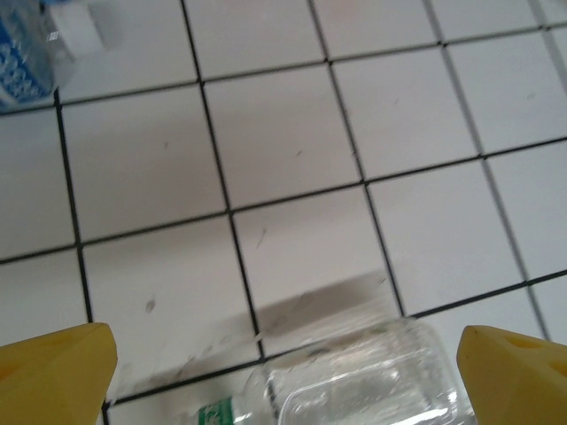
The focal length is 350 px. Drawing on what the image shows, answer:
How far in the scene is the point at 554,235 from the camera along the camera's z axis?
26.5 cm

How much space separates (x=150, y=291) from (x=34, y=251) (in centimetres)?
7.8

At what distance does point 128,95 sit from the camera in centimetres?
24.8

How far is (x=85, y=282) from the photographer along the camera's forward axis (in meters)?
0.222

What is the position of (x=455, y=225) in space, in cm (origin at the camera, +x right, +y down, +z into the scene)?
(12.9, 0.8, 25.8)

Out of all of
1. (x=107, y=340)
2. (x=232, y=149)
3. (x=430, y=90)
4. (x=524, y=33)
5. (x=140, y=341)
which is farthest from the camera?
(x=524, y=33)

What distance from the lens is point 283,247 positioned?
24.0 cm

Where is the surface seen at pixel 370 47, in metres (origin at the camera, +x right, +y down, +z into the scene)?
(0.071, -0.134, 0.278)

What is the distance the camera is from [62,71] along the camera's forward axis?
0.807 ft

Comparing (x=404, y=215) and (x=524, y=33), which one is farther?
(x=524, y=33)

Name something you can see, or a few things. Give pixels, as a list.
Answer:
- green cap [215, 413]

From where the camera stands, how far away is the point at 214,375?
22.0cm

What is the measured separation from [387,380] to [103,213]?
21.2 cm

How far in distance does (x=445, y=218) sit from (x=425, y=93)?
101 millimetres

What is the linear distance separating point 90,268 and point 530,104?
35.6cm

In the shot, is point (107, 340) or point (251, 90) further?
point (251, 90)

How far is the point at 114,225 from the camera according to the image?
0.230 m

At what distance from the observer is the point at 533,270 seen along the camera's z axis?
0.845ft
